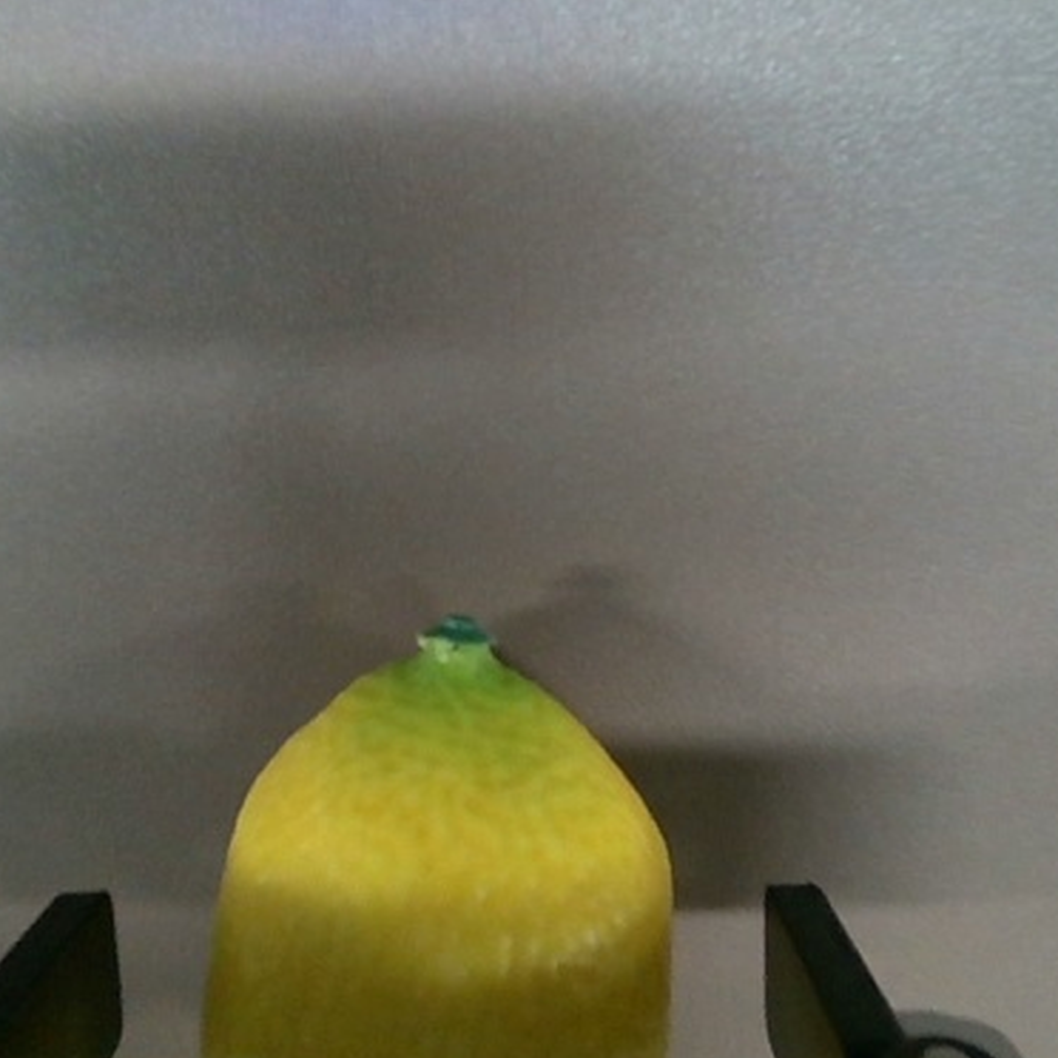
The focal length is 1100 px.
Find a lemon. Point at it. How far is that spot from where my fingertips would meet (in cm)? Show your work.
Where the fingertips would meet: at (443, 902), depth ≈ 16.4 cm
Lemon: at (436, 988), depth ≈ 11.6 cm
Forward = object depth - fingertip depth = 11.6 - 16.4 = -4.8 cm
Right of the fingertips ≈ 0.2 cm
Down from the fingertips ≈ -0.8 cm
Straight-line distance = √(forward² + right² + down²) = √((-4.8)² + 0.2² + (-0.8)²) = 4.9 cm
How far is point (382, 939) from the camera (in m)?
0.118
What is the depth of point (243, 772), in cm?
16.9
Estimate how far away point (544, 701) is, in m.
0.147
